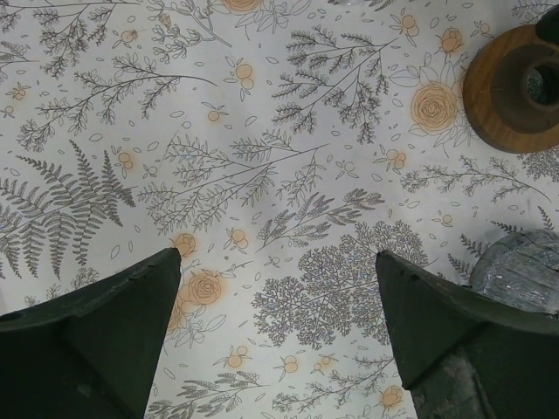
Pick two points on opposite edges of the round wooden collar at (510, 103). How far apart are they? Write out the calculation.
Real size ≈ 9.4 cm
Edge pixels: (510, 30), (510, 152)
Size in pixels = 152 − 30 = 122 px
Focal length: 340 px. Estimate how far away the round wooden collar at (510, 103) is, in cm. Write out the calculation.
Distance = focal length × real size ÷ size in pixels = 340 × 9.4 ÷ 122 = 26.2 cm
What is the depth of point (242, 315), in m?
0.28
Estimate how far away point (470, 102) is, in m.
0.27
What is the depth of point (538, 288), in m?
0.23
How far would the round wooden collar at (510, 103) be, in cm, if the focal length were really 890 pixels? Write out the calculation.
Distance = focal length × real size ÷ size in pixels = 890 × 9.4 ÷ 122 = 68.6 cm
